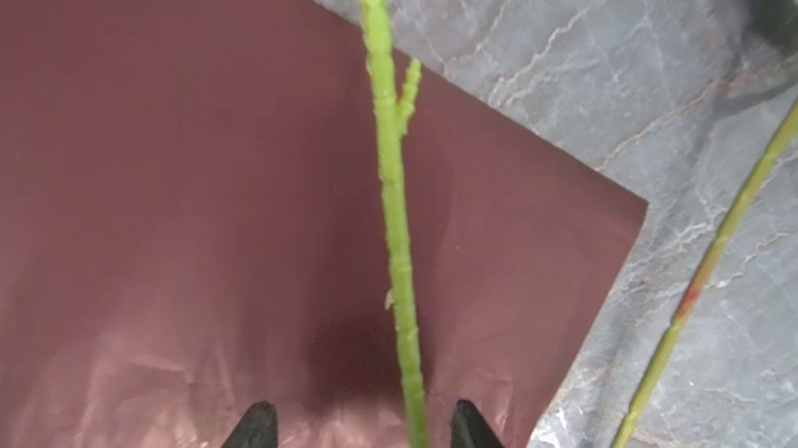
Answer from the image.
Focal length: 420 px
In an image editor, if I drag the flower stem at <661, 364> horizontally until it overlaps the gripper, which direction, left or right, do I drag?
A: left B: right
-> A
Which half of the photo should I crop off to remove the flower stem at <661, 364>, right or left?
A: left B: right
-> B
